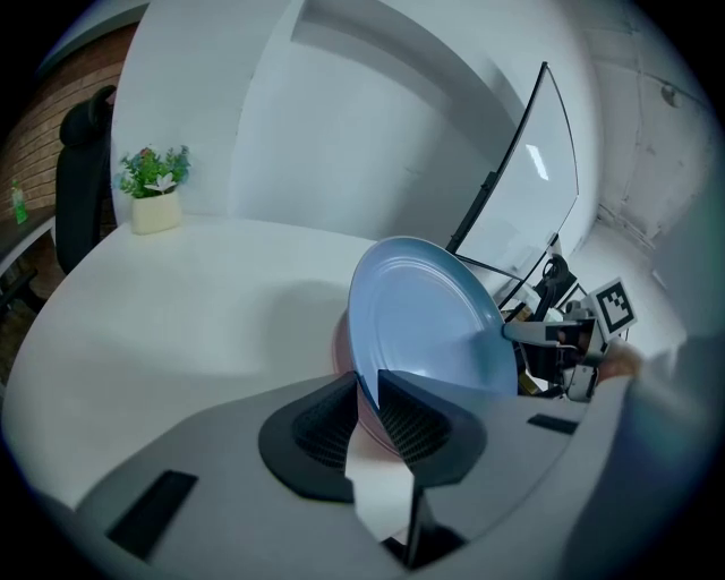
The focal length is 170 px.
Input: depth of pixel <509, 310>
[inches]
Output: 78.9
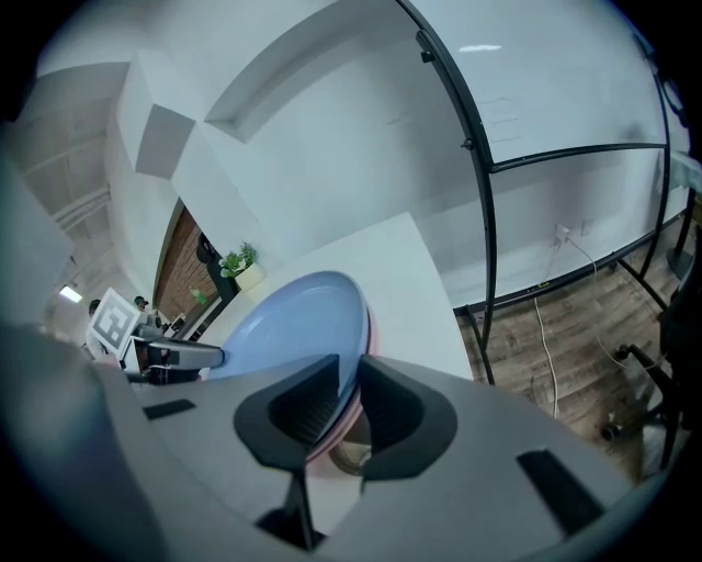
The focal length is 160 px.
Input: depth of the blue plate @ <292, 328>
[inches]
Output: 7.9
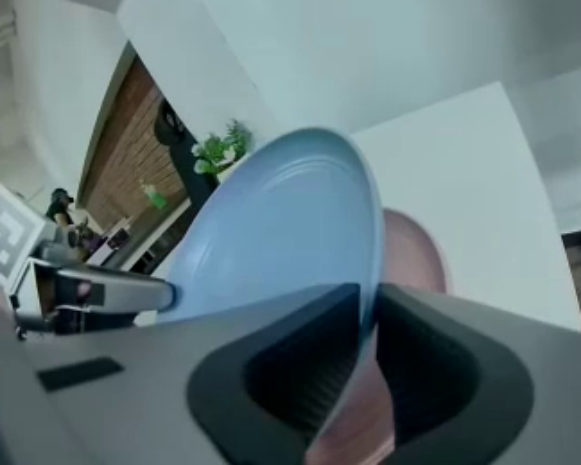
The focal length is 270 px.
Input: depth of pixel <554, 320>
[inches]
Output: 4.7
